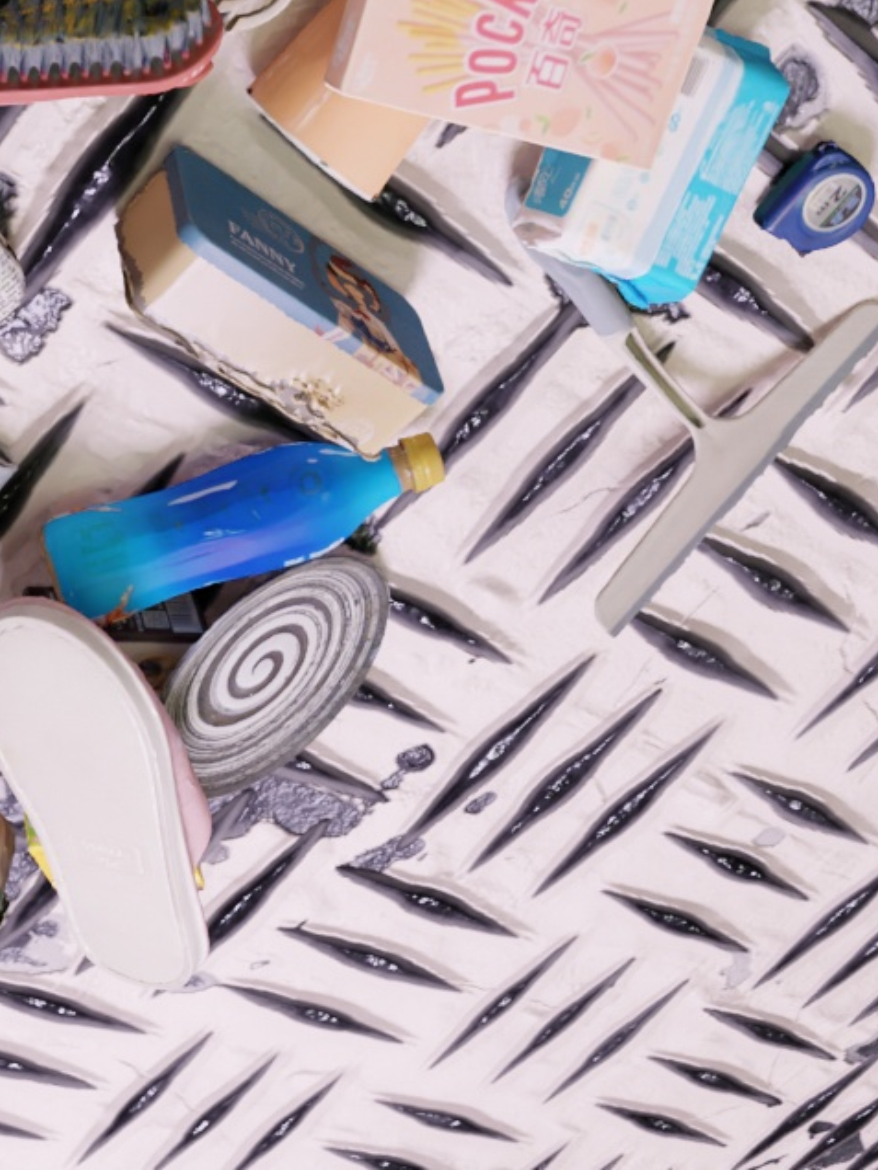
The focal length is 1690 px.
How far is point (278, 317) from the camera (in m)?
0.79
